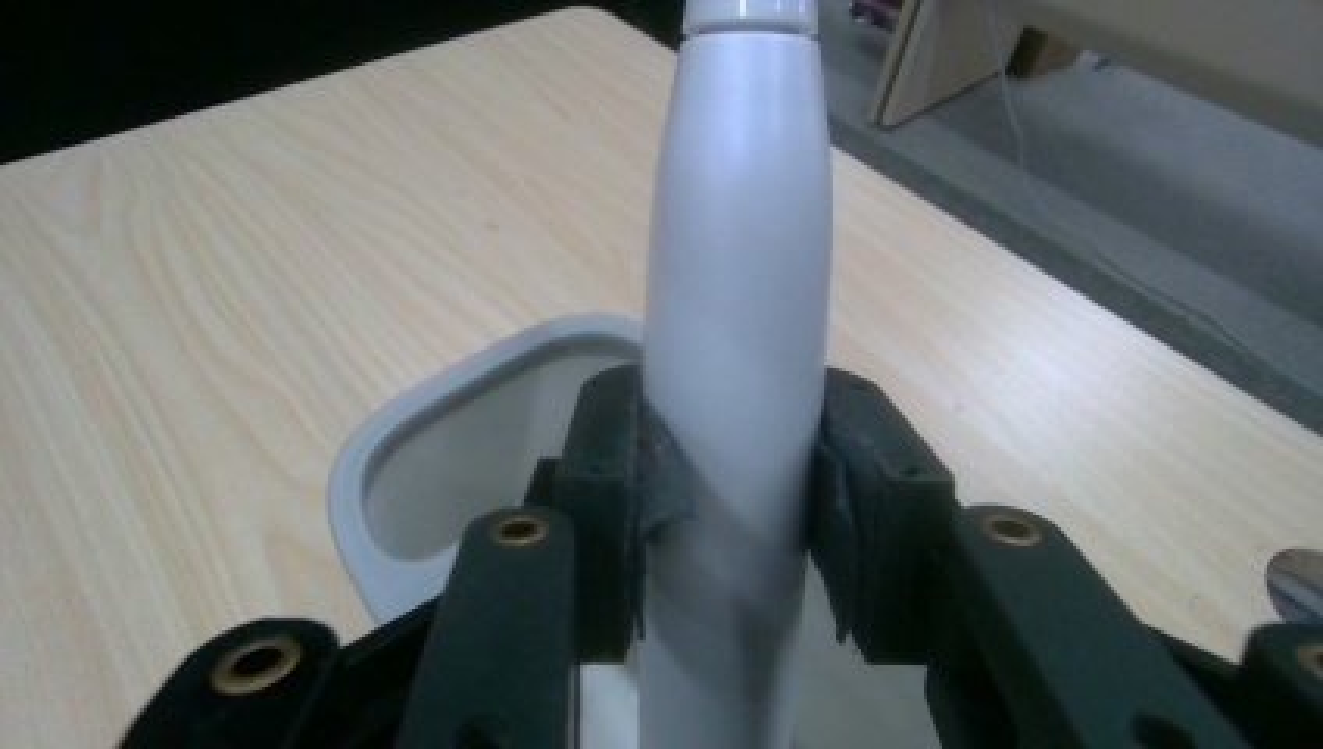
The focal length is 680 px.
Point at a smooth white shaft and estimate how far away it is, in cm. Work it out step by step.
Pixel: (741, 201)
Opposite edges: (645, 386), (820, 396)
Apparent size = √((820 − 645)² + (396 − 386)²) = 175 px
Physical size ≈ 2.3 cm
Distance from the camera = focal length × physical size ÷ apparent size = 680 × 2.3 ÷ 175 = 8.9 cm
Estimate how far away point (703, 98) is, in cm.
8.2
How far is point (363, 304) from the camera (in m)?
0.295
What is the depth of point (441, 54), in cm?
43.2
